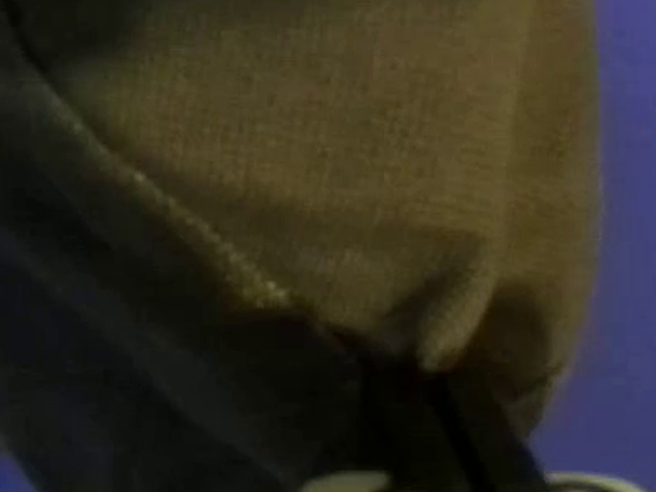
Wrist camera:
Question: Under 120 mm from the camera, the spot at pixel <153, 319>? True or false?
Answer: False.

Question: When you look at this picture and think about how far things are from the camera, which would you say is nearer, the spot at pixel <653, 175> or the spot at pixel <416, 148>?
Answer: The spot at pixel <416, 148>.

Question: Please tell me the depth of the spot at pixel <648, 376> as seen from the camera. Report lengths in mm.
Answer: Approx. 428 mm.

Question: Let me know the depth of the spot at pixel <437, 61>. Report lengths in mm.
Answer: Approx. 166 mm.

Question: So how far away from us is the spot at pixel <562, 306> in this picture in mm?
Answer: Approx. 184 mm.

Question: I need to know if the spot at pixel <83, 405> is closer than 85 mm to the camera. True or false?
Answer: False.

